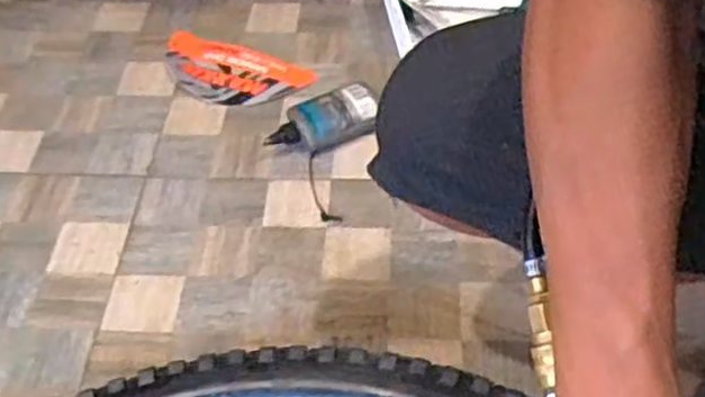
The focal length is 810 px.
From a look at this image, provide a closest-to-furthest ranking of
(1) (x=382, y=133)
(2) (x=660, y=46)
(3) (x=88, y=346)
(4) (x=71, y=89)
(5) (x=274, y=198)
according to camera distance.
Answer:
(2) (x=660, y=46) < (1) (x=382, y=133) < (3) (x=88, y=346) < (5) (x=274, y=198) < (4) (x=71, y=89)

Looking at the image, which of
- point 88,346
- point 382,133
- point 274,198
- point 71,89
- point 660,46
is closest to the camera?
point 660,46

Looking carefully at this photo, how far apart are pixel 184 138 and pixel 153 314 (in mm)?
247

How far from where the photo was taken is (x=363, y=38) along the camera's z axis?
104.2 cm

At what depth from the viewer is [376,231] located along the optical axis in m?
0.81

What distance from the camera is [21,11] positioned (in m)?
1.09

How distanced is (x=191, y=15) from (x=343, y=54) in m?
0.22

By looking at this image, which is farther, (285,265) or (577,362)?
(285,265)

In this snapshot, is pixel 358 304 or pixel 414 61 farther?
pixel 358 304

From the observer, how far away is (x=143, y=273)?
2.560ft

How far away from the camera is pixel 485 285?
2.494ft

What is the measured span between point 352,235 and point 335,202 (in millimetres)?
51

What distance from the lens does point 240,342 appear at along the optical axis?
2.385ft

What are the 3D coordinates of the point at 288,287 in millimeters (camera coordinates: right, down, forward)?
(-61, 84, 765)

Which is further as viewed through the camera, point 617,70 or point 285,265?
point 285,265

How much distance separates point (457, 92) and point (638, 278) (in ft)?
0.59

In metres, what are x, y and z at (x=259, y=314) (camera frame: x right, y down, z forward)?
(-0.086, 0.107, 0.745)

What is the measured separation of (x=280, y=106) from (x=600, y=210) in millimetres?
607

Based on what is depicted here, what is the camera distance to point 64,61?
102.7 centimetres

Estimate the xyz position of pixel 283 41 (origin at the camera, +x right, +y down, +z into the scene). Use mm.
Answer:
(-87, -198, 1040)

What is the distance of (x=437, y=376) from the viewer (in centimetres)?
57.1

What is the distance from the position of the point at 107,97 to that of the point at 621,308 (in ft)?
2.46

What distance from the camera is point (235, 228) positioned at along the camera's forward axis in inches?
32.36
